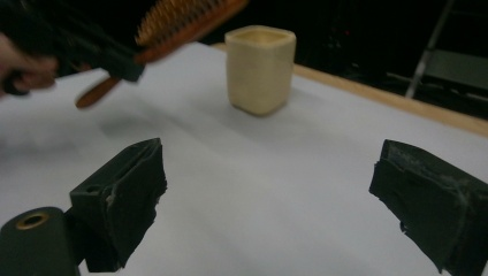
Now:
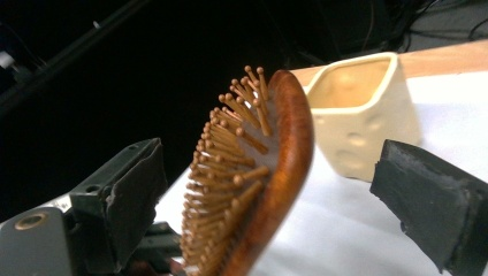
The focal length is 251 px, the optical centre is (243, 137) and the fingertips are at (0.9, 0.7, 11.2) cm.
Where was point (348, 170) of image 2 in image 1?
[237, 98]
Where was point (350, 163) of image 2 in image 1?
[241, 92]
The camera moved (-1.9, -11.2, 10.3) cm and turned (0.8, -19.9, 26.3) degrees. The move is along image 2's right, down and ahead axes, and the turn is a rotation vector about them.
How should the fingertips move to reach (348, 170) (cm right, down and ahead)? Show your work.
In image 1: (237, 98)
Lens distortion: small
With the camera's turn undone = (237, 98) rotated by (-0.8, 19.9, -26.3) degrees = (307, 87)
Parallax in y = 87 − 170 = -83 px
Pixels from centre = 87 − 137 = -50 px
Depth = (focal length × move down − pixels from centre × move ahead) / parallax = (251 × (-11.2) − (-50) × 10.3) / (-83) = (-2811.2 − (-515)) / (-83) = -2296.2 / (-83) = 27.7 cm
Right of the camera = (x − centre x) × depth / focal length = (348 − 243) × 27.7 / 251 = 11.6 cm
Down from the camera = (y − centre y) × depth / focal length = (170 − 137) × 27.7 / 251 = 3.6 cm
From the fingertips = (right, down, depth) − fingertips = (11.6, 3.6, 27.7) − (0.9, 0.7, 11.2) = (10.7, 2.9, 16.5) cm
Between the fingers? no
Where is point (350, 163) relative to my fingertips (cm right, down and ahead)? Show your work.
In image 1: (241, 92)
Lens distortion: small
With the camera's turn undone = (241, 92) rotated by (-0.8, 19.9, -26.3) degrees = (308, 79)
Parallax in y = 79 − 163 = -84 px
Pixels from centre = 79 − 137 = -58 px
Depth = (focal length × move down − pixels from centre × move ahead) / parallax = (251 × (-11.2) − (-58) × 10.3) / (-84) = (-2811.2 − (-597.4)) / (-84) = -2213.8 / (-84) = 26.4 cm
Right of the camera = (x − centre x) × depth / focal length = (350 − 243) × 26.4 / 251 = 11.3 cm
Down from the camera = (y − centre y) × depth / focal length = (163 − 137) × 26.4 / 251 = 2.7 cm
From the fingertips = (right, down, depth) − fingertips = (11.3, 2.7, 26.4) − (0.9, 0.7, 11.2) = (10.4, 2.0, 15.2) cm
Between the fingers? no
